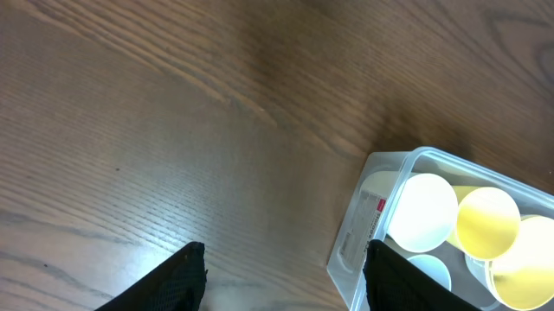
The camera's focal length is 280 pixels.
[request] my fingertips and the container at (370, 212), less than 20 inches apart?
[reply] Yes
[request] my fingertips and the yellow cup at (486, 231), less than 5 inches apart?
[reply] No
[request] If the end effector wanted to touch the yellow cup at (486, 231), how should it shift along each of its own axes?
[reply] Right 8.7 inches, then down 5.1 inches, then forward 6.3 inches
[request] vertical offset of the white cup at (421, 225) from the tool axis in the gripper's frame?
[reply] Down 4.3 inches
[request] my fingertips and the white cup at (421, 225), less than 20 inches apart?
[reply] Yes
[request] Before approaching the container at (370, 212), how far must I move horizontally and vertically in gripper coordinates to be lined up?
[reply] Right 3.7 inches, then down 4.2 inches
